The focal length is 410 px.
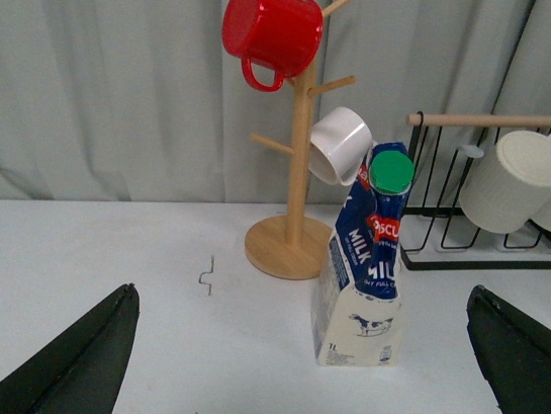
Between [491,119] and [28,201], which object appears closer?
[491,119]

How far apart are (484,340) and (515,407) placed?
0.014m

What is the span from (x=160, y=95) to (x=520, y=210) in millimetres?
437

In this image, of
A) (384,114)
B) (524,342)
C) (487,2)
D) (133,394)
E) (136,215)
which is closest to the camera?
(524,342)

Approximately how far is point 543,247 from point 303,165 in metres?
0.346

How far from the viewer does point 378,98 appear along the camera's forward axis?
1.683 feet

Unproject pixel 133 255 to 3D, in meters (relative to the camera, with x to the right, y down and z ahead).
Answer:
(-0.181, 0.062, 0.509)

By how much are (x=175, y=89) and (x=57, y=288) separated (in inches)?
10.87

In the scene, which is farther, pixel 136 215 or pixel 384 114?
pixel 136 215

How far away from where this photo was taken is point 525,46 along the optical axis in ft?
1.614

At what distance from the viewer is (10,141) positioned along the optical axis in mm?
537

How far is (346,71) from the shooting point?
1.601 feet

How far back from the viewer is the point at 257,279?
18.95 inches

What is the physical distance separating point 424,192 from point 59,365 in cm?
58.3

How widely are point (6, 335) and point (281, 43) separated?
392 mm

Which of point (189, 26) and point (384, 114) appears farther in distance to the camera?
point (384, 114)

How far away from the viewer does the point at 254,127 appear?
529 mm

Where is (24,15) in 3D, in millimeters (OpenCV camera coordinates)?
(-278, -212, 430)

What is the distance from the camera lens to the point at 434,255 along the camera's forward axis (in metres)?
0.524

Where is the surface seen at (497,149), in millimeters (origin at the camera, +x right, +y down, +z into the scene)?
(233, -60, 429)

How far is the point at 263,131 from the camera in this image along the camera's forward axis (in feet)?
1.753

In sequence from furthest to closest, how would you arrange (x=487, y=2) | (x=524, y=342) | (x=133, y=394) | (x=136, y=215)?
(x=136, y=215) → (x=487, y=2) → (x=133, y=394) → (x=524, y=342)

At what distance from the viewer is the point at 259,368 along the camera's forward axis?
1.244 feet
